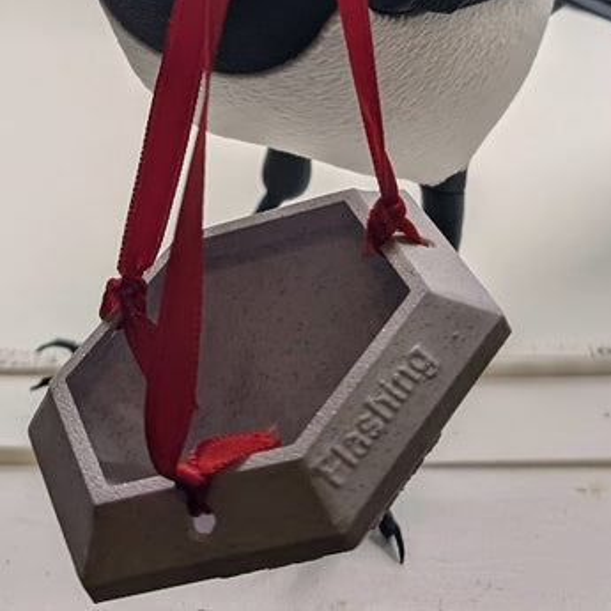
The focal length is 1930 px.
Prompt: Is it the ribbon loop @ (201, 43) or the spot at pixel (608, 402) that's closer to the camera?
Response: Looks like the ribbon loop @ (201, 43).

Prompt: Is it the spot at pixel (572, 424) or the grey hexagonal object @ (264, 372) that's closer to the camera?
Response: Looks like the grey hexagonal object @ (264, 372).

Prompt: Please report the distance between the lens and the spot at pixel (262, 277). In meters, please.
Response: Somewhere near 0.39 meters.

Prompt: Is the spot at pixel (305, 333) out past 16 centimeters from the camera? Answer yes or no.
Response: yes

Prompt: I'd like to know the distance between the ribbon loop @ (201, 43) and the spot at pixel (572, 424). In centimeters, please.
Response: That's roughly 21 centimeters.

